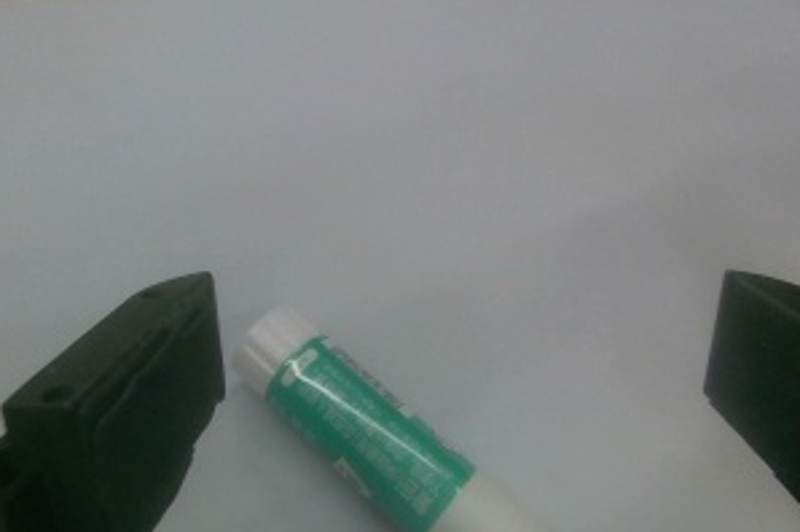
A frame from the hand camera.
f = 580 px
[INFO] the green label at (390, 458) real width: 0.023 metres
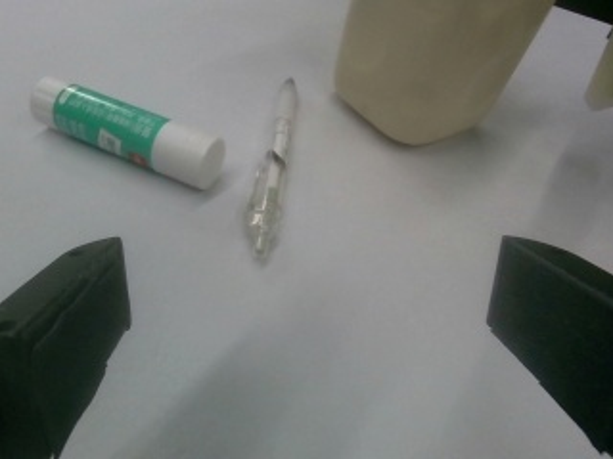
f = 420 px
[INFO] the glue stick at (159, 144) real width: 0.023 metres
